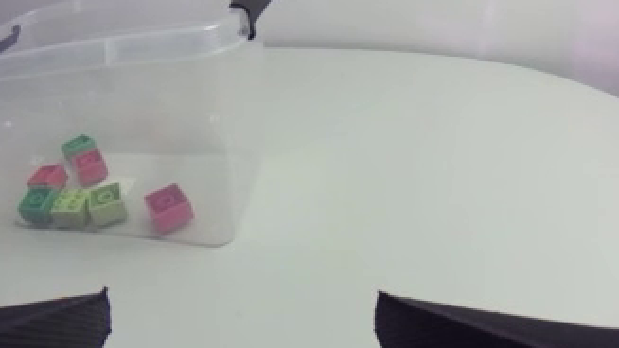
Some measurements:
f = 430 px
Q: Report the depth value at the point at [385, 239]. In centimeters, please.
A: That's 33.6 centimeters.
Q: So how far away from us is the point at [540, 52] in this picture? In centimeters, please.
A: Roughly 65.8 centimeters from the viewpoint.
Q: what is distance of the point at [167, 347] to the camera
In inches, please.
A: Estimated at 10.0 inches.
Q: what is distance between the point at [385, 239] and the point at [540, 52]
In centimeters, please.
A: They're about 54.4 centimeters apart.
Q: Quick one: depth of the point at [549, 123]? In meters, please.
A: Looks like 0.489 meters.
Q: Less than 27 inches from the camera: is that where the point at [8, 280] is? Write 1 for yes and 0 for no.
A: 1
